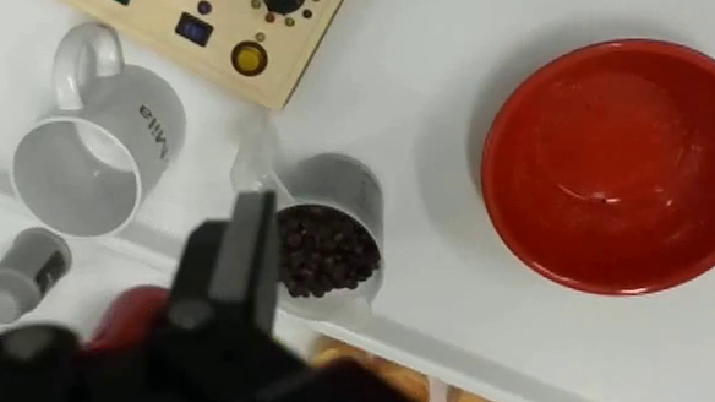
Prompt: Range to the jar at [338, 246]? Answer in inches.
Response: About 21.3 in.

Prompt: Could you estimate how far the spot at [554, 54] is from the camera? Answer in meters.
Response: About 0.553 m.

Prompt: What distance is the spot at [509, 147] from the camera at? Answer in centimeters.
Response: About 55.0 cm.

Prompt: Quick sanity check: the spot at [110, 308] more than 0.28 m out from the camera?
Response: Yep.

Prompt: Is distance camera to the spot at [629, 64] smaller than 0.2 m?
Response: Nope.

